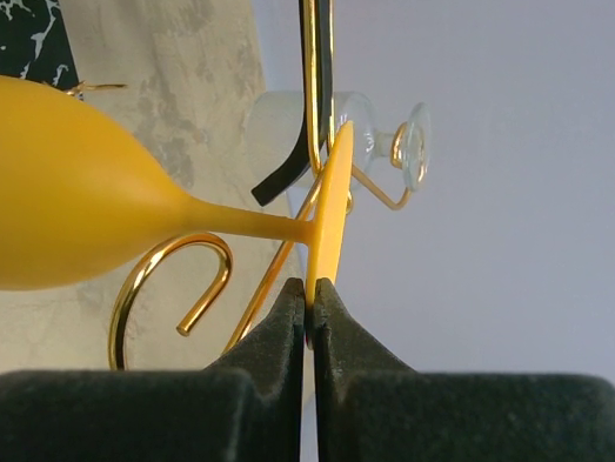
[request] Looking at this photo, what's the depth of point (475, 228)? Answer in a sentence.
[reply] It's about 633 mm away.
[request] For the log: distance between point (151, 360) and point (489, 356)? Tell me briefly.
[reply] Straight line: 530 mm.
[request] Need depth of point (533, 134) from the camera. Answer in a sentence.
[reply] It's 536 mm away.
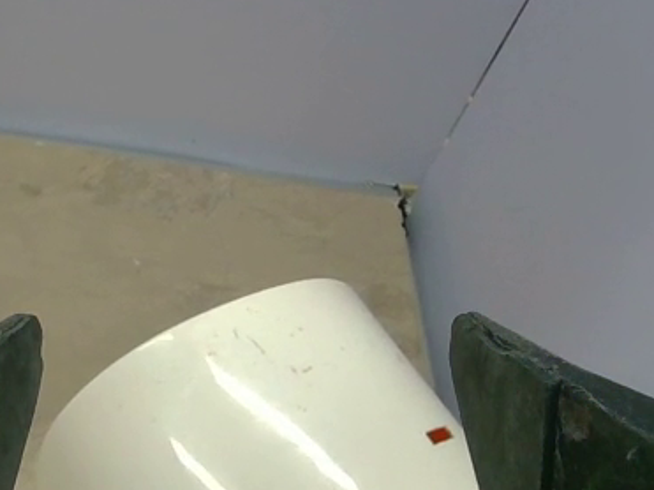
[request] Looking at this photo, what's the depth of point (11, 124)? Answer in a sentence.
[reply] It's about 714 mm away.
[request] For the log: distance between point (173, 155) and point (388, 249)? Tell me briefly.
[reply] Straight line: 258 mm.
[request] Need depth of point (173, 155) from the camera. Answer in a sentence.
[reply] It's 758 mm away.
